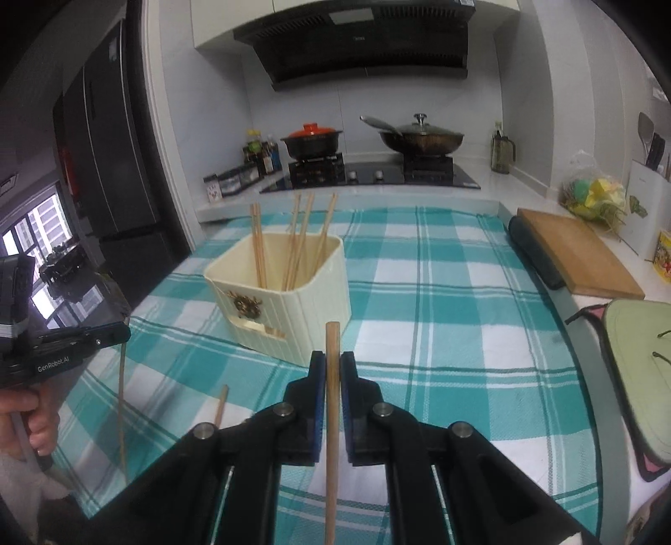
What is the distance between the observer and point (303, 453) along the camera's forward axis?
2.51 inches

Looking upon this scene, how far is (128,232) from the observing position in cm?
94.0

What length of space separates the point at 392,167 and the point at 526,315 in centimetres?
81.3

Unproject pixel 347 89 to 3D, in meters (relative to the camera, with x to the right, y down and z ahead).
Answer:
(0.076, -0.922, 0.916)

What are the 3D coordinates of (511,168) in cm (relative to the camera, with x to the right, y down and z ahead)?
(76.6, -51.6, 80.1)

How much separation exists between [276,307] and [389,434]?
0.208 m

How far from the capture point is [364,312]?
15.20 inches

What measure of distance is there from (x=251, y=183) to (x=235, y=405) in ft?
3.212

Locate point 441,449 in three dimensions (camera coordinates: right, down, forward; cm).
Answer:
(3.4, 4.9, 6.2)

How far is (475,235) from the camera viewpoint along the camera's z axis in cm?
53.3

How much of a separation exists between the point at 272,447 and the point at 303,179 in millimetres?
957

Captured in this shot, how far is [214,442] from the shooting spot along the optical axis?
57 mm

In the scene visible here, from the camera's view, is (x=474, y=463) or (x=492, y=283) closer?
(x=474, y=463)

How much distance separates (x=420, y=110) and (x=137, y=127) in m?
1.162

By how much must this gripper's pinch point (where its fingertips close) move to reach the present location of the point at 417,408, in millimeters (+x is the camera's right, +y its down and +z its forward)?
(94, 93, 121)

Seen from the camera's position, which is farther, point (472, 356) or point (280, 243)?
point (280, 243)

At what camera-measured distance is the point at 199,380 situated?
31.4 centimetres

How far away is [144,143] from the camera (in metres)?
0.624

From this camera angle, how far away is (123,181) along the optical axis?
0.768 m

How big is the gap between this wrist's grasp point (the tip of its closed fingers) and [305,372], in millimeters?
200

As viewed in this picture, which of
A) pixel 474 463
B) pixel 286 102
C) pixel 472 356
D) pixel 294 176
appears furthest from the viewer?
pixel 286 102

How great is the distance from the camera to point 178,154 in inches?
27.85

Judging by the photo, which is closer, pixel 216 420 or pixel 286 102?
pixel 216 420

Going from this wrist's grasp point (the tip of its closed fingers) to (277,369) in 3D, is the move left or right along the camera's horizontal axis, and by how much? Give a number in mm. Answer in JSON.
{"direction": "left", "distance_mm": 70}

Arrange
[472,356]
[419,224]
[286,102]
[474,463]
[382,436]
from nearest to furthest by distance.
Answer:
1. [474,463]
2. [382,436]
3. [472,356]
4. [419,224]
5. [286,102]

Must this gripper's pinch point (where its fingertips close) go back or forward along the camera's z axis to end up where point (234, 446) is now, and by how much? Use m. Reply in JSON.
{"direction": "back", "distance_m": 0.068}

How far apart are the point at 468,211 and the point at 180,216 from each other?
94.4 cm
